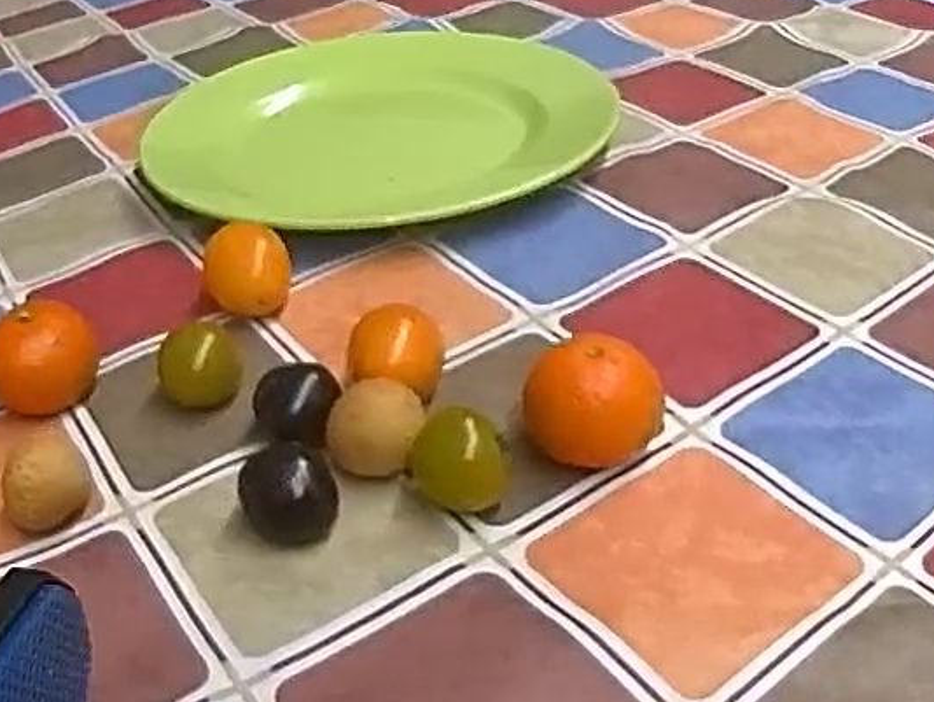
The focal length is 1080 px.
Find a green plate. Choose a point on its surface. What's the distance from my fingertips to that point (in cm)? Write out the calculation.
Where the fingertips would meet: pixel (537, 553), depth ≈ 12.9 cm
Green plate: pixel (401, 128), depth ≈ 50.9 cm
Ahead = object depth − fingertip depth = 50.9 − 12.9 = 38.0 cm
Right of the fingertips ≈ -6.2 cm
Down from the fingertips ≈ -9.7 cm
Distance = √(ahead² + right² + down²) = √(38.0² + (-6.2)² + (-9.7)²) = 39.7 cm
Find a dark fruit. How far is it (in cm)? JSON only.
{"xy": [284, 484], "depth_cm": 27.8}
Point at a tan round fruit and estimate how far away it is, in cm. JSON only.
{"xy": [371, 428], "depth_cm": 29.4}
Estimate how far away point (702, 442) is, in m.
0.314
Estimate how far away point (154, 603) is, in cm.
26.3
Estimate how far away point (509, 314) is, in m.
0.378
